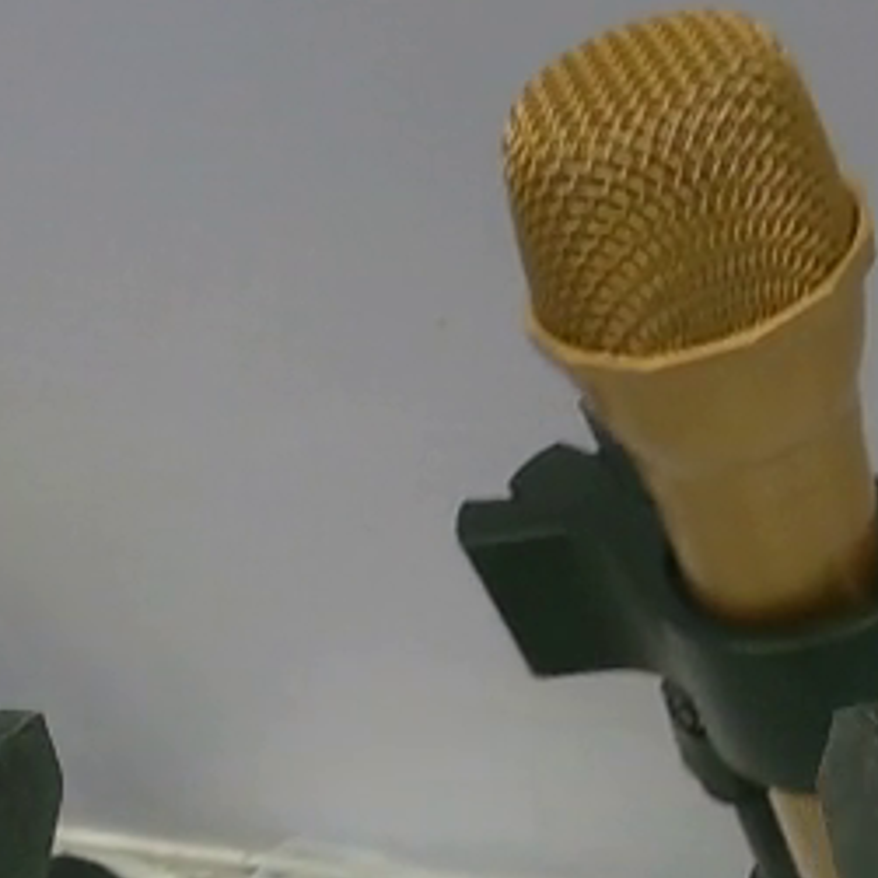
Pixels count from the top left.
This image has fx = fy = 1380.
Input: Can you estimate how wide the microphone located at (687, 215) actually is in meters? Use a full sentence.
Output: The breadth of the microphone located at (687, 215) is about 0.042 m.
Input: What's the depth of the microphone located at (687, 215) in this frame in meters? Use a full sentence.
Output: The microphone located at (687, 215) has a depth from the camera of 0.168 m.
